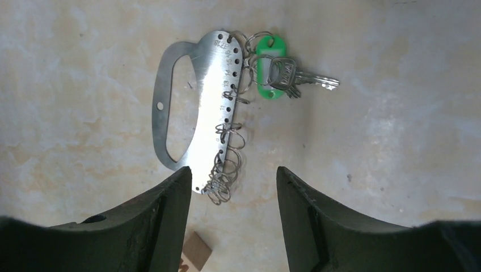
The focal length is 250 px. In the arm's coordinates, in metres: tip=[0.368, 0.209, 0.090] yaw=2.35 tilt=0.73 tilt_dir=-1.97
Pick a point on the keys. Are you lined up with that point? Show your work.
Keys: at (295, 76)
Where the gripper would land, going straight down: (261, 145)
Gap right in the picture: about 0.027 m
Gap up in the picture: about 0.057 m
Picture right, in the arm's axes = (cos(yaw), sin(yaw)) = (cos(2.35), sin(2.35)) = (-0.703, 0.711)
Picture up, in the arm's axes = (-sin(yaw), cos(yaw)) = (-0.711, -0.703)
Move = gap right * picture right + gap up * picture up = 0.027 * (-0.703, 0.711) + 0.057 * (-0.711, -0.703) = (-0.060, -0.021) m
Target = tip + move = (0.368, 0.209) + (-0.060, -0.021) = (0.308, 0.188) m
Length of the move = sqrt((-0.060)^2 + (-0.021)^2) = 0.064 m
Lined up (within 0.02 m)? 0.064 >= 0.02, so no
